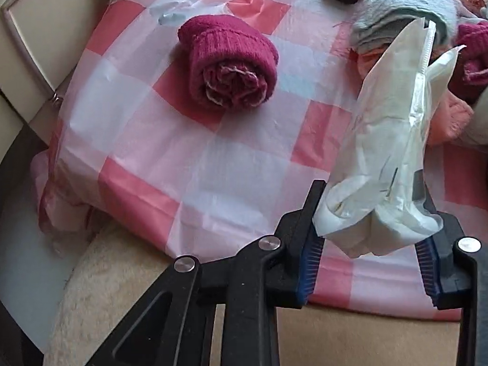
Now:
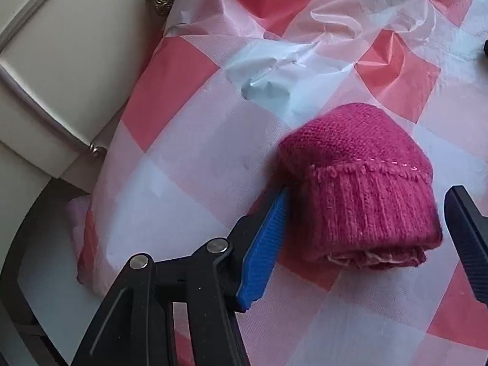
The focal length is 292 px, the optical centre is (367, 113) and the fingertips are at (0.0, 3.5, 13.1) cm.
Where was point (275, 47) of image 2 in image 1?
out of view
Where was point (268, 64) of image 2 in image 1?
[173, 5]
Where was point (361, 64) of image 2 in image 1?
[231, 4]
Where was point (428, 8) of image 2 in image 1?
out of view
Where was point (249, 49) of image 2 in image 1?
out of view
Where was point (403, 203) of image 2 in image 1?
[241, 41]
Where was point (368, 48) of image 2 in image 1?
out of view
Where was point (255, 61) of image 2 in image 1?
[166, 4]
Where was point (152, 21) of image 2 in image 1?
out of view
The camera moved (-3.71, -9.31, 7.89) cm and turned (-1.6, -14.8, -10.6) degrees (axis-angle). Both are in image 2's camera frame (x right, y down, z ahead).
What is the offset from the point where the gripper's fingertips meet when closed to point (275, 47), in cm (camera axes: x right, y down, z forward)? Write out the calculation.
Match in image 1: out of view, so can't triangulate
Depth ≈ 14.6 cm
Right of the camera ≈ -4.8 cm
Down from the camera ≈ -3.5 cm
From the fingertips = (right, down, depth) − fingertips = (-4.8, -3.5, 14.6) − (0.0, 3.5, 13.1) = (-4.8, -7.0, 1.5) cm
Between the fingers? no
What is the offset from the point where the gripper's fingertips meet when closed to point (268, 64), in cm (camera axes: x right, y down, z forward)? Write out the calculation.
Match in image 1: (173, 5)
Lens distortion: too large to triangulate
Depth ≈ 14.1 cm
Right of the camera ≈ -5.0 cm
Down from the camera ≈ -2.5 cm
From the fingertips = (right, down, depth) − fingertips = (-5.0, -2.5, 14.1) − (0.0, 3.5, 13.1) = (-5.0, -6.0, 1.0) cm
Between the fingers? no
